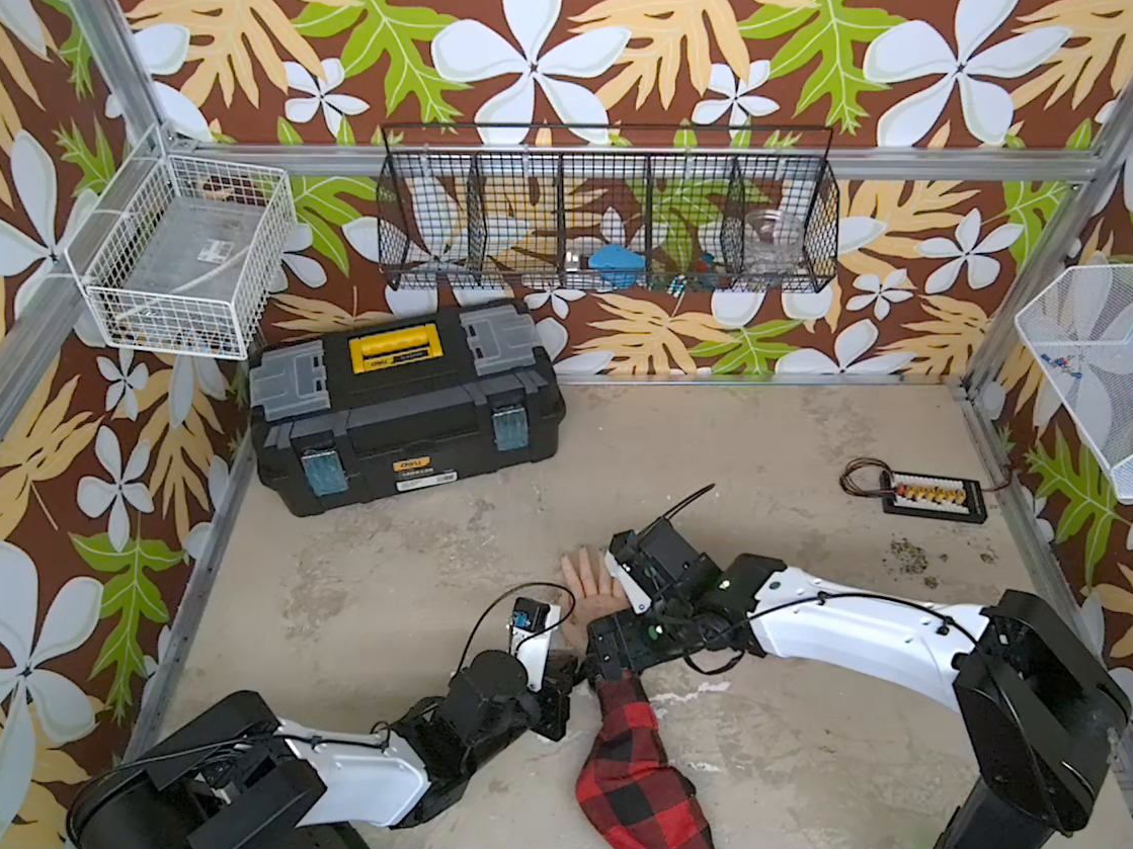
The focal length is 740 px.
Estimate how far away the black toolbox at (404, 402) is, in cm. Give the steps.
Actual span ≈ 24.4 cm
Endpoints: (387, 318), (420, 485)
Span in the image = sqrt((420 - 387)^2 + (485 - 318)^2) = 170 px
Depth = focal length * actual span / span in the image = 740 * 24.4 / 170 = 106.2 cm
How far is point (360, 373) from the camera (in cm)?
99.6
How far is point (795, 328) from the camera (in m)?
1.198
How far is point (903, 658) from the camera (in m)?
0.518
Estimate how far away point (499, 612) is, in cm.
66.3
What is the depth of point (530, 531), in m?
1.055
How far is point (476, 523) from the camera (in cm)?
105.7
